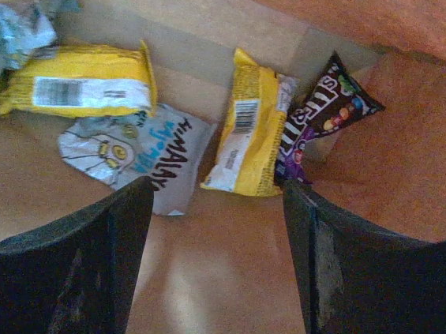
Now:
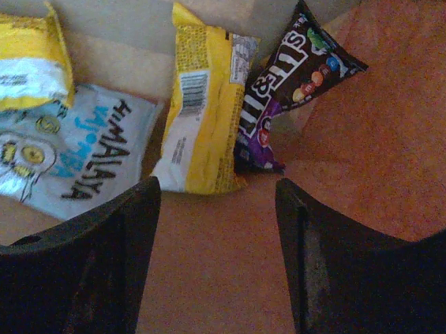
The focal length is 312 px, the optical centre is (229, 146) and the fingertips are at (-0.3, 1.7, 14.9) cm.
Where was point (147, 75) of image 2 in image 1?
[206, 101]
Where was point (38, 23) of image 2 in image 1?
[135, 54]
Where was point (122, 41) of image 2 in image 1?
[191, 74]
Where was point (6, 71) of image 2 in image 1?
[111, 87]
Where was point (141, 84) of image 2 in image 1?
[201, 107]
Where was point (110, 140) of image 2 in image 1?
[174, 148]
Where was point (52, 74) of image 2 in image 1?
[142, 91]
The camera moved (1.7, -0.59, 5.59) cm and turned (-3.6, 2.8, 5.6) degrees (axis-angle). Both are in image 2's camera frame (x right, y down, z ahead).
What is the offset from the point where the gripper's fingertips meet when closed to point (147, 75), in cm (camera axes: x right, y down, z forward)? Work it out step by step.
Match in image 1: (206, 101)
Lens distortion: small
Corrected for the turn = (206, 101) rotated by (3.6, -2.8, -5.6) degrees = (185, 84)
Disparity in x = 185 − 147 = 38 px
Pixels from centre = 185 − 229 = -44 px
Depth = (focal length × move right − pixels from centre × move ahead) ÷ disparity = (312 × 1.7 − (-44) × 5.59) ÷ 38 = (530.4 − (-245.96)) ÷ 38 = 776.36 ÷ 38 = 20.4 cm
Right of the camera = (x − centre x) × depth ÷ focal length = (147 − 229) × 20.4 ÷ 312 = -5.4 cm
Down from the camera = (y − centre y) × depth ÷ focal length = (75 − 146) × 20.4 ÷ 312 = -4.6 cm
From the fingertips = (right, down, depth) − fingertips = (-5.4, -4.6, 20.4) − (-0.3, 1.7, 14.9) = (-5.1, -6.3, 5.5) cm
If I closed now, would that point be between the fingertips? no
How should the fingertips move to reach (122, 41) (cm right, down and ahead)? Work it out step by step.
Match in image 1: (191, 74)
Lens distortion: small
Corrected for the turn = (191, 74) rotated by (3.6, -2.8, -5.6) degrees = (167, 57)
Disparity in x = 167 − 122 = 45 px
Pixels from centre = 167 − 229 = -62 px
Depth = (focal length × move right − pixels from centre × move ahead) ÷ disparity = (312 × 1.7 − (-62) × 5.59) ÷ 45 = (530.4 − (-346.58)) ÷ 45 = 876.98 ÷ 45 = 19.5 cm
Right of the camera = (x − centre x) × depth ÷ focal length = (122 − 229) × 19.5 ÷ 312 = -6.7 cm
Down from the camera = (y − centre y) × depth ÷ focal length = (41 − 146) × 19.5 ÷ 312 = -6.6 cm
From the fingertips = (right, down, depth) − fingertips = (-6.7, -6.6, 19.5) − (-0.3, 1.7, 14.9) = (-6.4, -8.3, 4.6) cm
If I closed now, would that point be between the fingertips? no
